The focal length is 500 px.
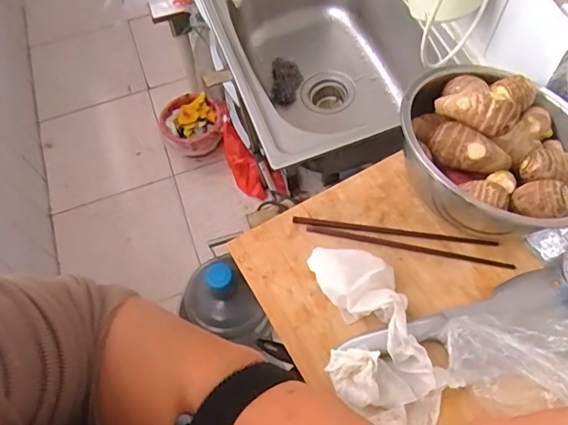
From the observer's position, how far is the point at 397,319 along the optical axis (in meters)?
0.52

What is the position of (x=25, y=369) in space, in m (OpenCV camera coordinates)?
(-0.123, 0.075, 0.236)

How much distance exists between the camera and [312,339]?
564 mm

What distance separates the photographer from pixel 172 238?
1.54 m

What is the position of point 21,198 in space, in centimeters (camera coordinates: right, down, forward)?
(-77.2, -4.2, 146.9)

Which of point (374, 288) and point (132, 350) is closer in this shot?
point (132, 350)

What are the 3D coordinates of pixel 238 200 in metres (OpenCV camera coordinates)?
(-0.141, -0.036, 1.541)

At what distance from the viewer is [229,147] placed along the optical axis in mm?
1579

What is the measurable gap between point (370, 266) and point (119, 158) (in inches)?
51.43

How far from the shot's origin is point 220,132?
1558mm

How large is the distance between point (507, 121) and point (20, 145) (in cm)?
143.6

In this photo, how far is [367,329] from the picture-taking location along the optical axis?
554 millimetres

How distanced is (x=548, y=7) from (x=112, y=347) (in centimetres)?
69.1

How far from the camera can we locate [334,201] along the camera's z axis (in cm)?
64.3

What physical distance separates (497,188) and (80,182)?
1422mm

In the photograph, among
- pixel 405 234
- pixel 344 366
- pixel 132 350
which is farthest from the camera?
pixel 405 234

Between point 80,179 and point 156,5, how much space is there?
0.61 metres

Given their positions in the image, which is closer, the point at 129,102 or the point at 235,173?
the point at 235,173

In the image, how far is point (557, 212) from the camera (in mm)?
521

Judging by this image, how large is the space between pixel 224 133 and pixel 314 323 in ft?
3.60

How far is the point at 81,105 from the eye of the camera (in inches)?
70.28

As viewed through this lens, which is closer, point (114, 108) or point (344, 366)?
point (344, 366)

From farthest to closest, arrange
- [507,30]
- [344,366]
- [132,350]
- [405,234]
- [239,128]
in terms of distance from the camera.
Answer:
[239,128] → [507,30] → [405,234] → [344,366] → [132,350]
